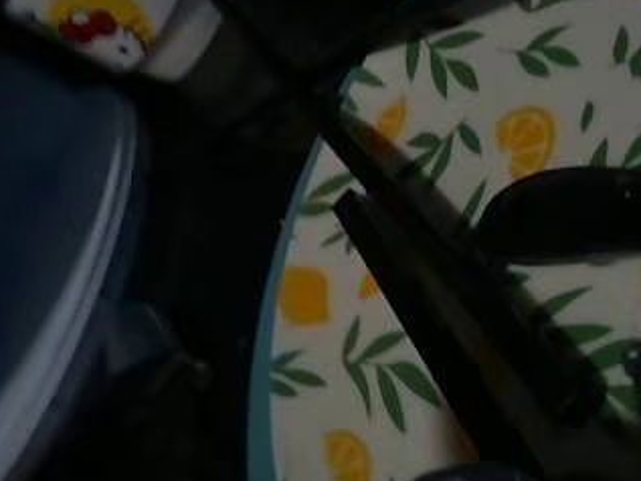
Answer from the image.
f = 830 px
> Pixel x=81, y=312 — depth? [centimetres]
roughly 35.6 cm
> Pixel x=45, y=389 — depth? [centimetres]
roughly 35.8 cm
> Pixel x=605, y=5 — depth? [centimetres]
roughly 14.6 cm
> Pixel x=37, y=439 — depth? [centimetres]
roughly 36.5 cm
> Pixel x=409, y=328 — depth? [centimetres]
roughly 14.3 cm
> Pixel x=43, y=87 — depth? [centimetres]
roughly 39.8 cm
